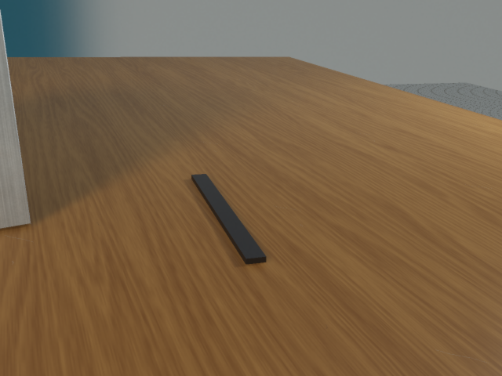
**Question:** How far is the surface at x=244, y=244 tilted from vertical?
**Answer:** 90 deg

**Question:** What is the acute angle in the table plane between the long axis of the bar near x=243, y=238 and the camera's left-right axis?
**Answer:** 72 deg

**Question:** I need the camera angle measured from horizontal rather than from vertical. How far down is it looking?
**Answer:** 20 deg

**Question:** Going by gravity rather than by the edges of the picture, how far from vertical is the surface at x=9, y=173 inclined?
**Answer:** 14 deg

